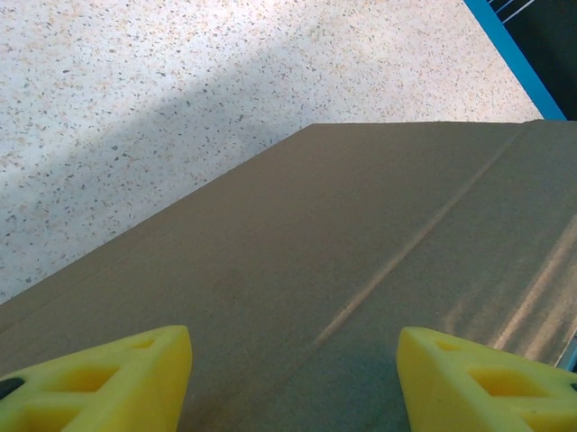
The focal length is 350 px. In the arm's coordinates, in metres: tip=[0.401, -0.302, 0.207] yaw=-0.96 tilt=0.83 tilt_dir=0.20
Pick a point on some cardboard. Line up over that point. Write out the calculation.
Cardboard: pixel (355, 233)
Spot straight below the gripper: (275, 340)
Error right in the picture ~ 0.039 m
Error up in the picture ~ 0.039 m
Picture right, in the arm's axes = (cos(yaw), sin(yaw)) = (cos(-0.96), sin(-0.96)) = (0.574, -0.819)
Picture up, in the arm's axes = (-sin(yaw), cos(yaw)) = (0.819, 0.574)
Move = error right * picture right + error up * picture up = 0.039 * (0.574, -0.819) + 0.039 * (0.819, 0.574) = (0.054, -0.010) m
New position = tip + move = (0.401, -0.302) + (0.054, -0.010) = (0.455, -0.312) m
Length of the move = sqrt(0.054**2 + (-0.010)**2) = 0.055 m
Lined up before the move (within 0.02 m)? 0.055 >= 0.02, so no
